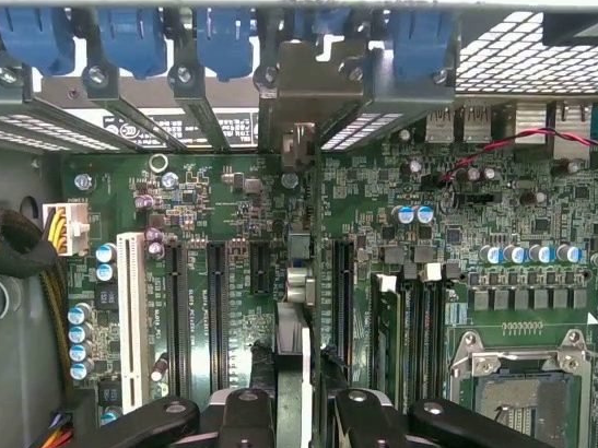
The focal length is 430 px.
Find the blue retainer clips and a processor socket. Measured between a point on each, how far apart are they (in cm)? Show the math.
Blue retainer clips: pixel (222, 38), depth ≈ 8.8 cm
Processor socket: pixel (522, 382), depth ≈ 22.1 cm
Offset across the image ≈ 18.3 cm
Depth offset = 22.1 - 8.8 = 13.3 cm
Total distance = sqrt(offset across the image^2 + depth offset^2) = sqrt(18.3^2 + 13.3^2) = 22.6 cm
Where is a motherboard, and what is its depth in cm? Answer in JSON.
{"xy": [406, 191], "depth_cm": 21.4}
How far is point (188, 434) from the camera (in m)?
0.094
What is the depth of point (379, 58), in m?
0.099
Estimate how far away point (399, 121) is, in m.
0.131
